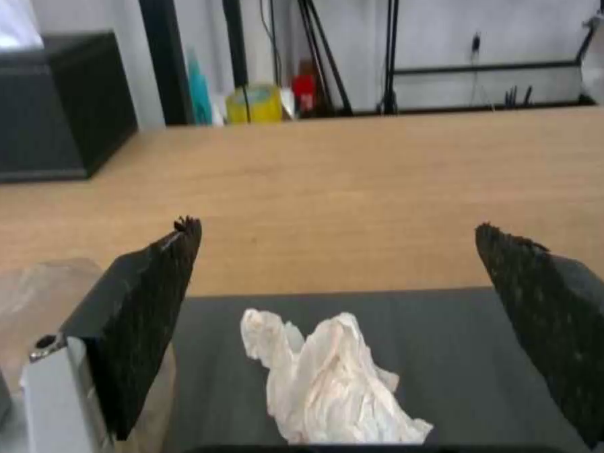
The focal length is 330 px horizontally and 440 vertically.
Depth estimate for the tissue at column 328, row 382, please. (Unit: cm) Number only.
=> 14.7
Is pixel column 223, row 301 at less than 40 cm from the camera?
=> yes
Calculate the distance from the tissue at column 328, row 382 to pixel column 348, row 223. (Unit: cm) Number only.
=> 14.6
